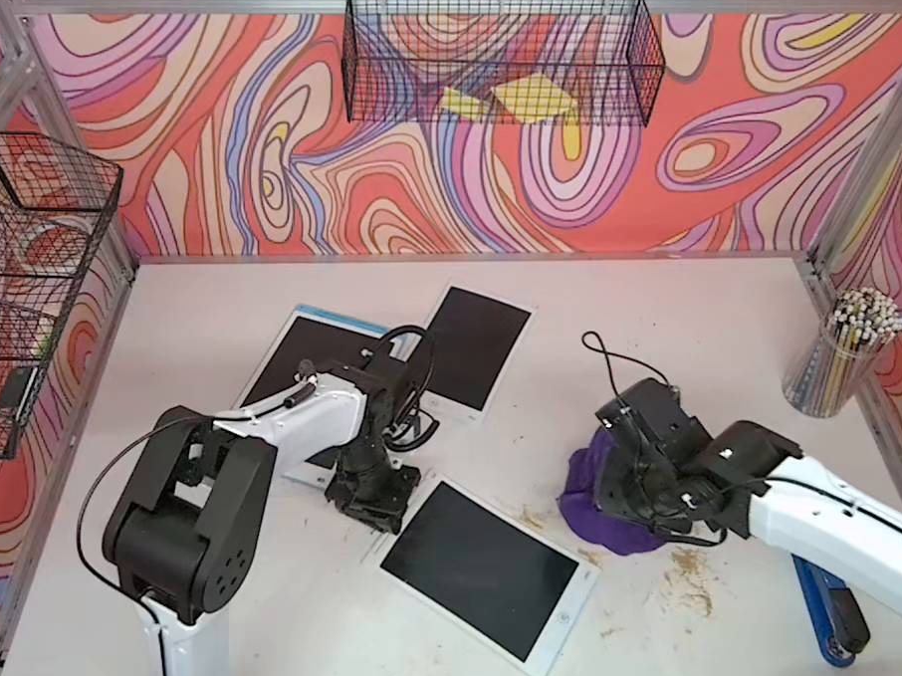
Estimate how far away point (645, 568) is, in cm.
89.6
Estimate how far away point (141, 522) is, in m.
0.525
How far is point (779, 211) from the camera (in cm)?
120.9
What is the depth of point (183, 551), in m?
0.508
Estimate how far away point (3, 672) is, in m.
0.829
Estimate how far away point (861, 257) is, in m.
1.170
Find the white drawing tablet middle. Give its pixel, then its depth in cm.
(471, 337), 113.4 cm
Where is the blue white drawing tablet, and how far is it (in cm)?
(332, 339), 112.7 cm
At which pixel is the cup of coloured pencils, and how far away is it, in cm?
(827, 369), 97.0 cm
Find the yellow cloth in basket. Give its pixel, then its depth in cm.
(534, 99), 92.6 cm
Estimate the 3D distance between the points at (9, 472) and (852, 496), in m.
0.937
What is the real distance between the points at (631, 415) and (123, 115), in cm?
85.0
